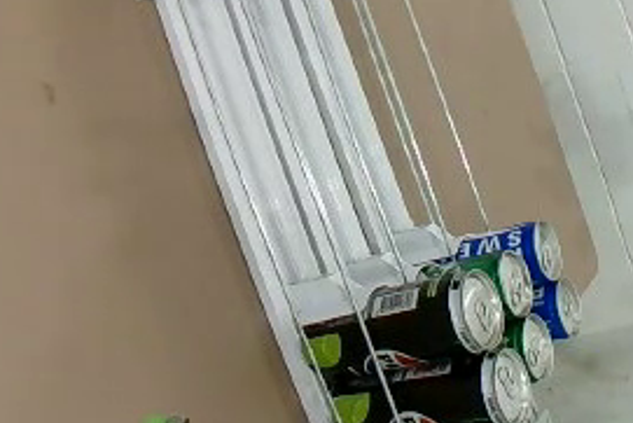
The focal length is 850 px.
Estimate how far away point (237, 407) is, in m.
0.527
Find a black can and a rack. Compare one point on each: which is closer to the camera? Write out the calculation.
Black can: at (447, 316), depth ≈ 51.7 cm
Rack: at (260, 40), depth ≈ 64.1 cm
Comparison: 51.7 < 64.1
Closer to the camera: black can
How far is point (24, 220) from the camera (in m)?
0.423
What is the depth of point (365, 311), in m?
0.550
